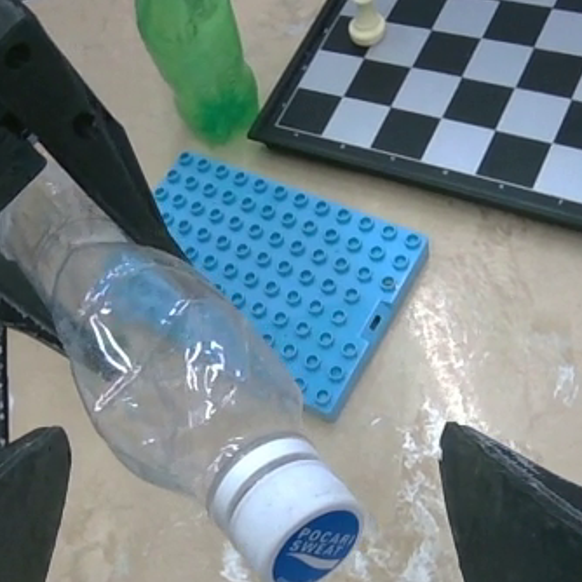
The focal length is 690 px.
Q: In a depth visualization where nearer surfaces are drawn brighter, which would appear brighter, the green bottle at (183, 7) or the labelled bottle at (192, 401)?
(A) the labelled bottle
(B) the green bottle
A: (A) the labelled bottle
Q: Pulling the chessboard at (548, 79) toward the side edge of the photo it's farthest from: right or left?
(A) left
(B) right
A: (A) left
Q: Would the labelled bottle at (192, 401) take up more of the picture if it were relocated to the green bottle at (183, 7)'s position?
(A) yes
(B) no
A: (B) no
